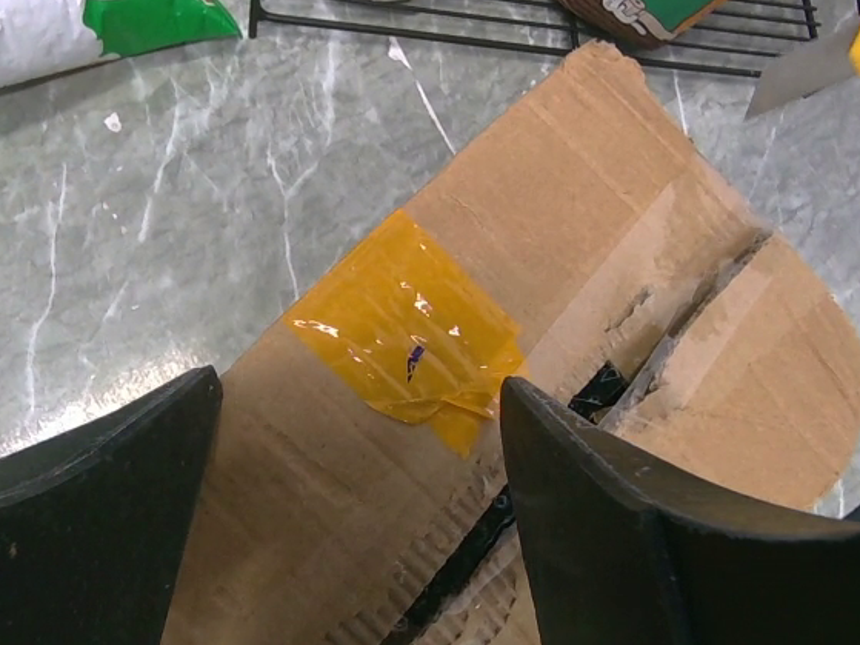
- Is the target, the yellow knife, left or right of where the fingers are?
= right
